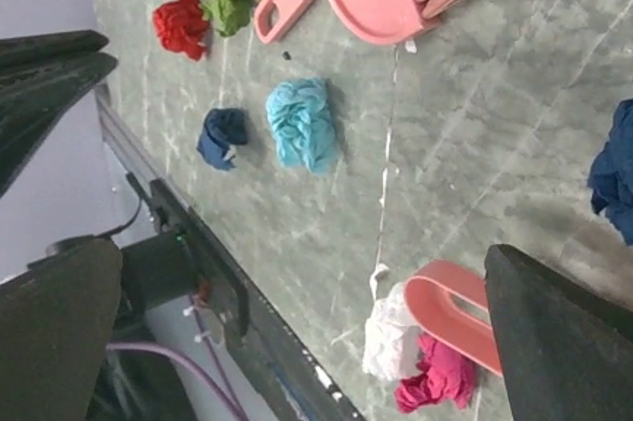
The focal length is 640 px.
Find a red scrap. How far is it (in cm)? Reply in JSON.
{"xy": [182, 24], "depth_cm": 42.4}
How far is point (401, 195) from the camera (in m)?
0.300
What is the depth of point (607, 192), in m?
0.181
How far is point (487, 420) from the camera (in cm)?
29.4
